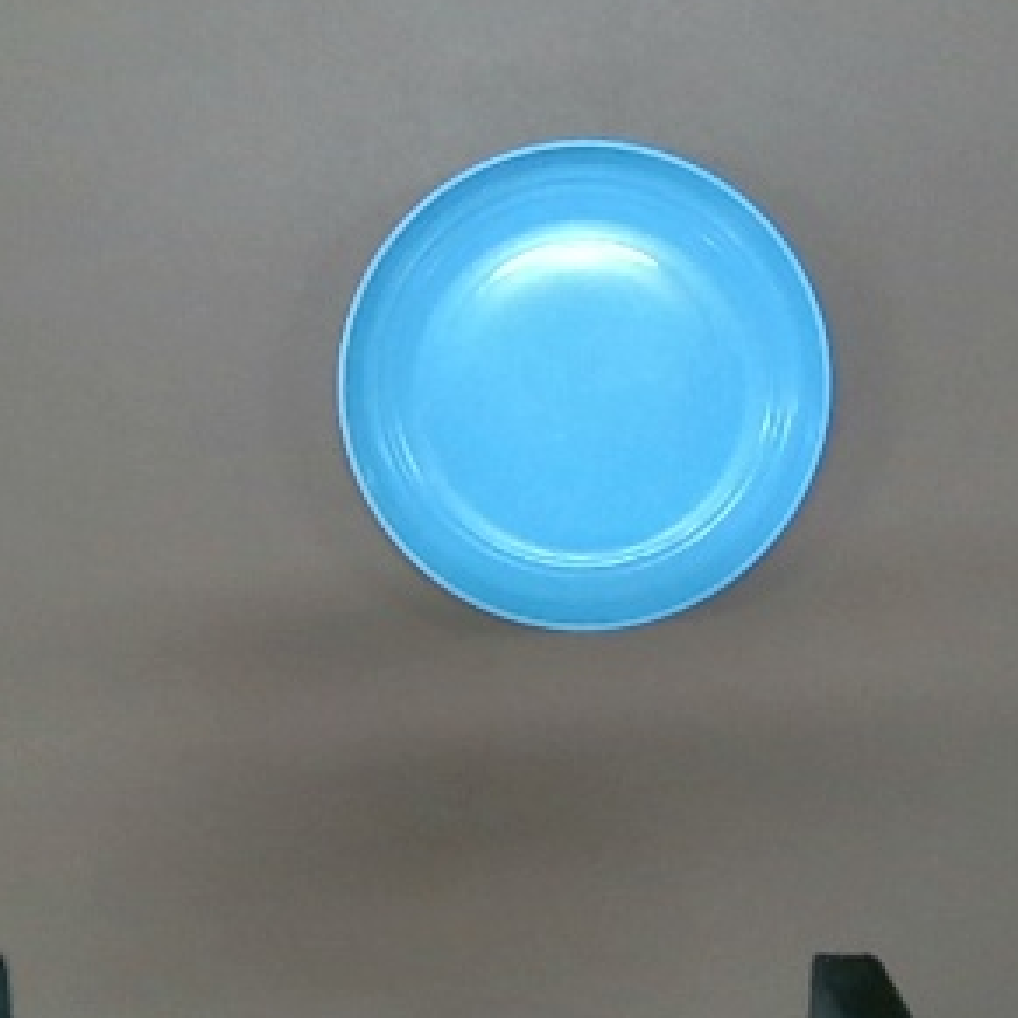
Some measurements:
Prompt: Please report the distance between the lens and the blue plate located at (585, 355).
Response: 56 cm

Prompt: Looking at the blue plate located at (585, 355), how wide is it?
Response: 20 cm

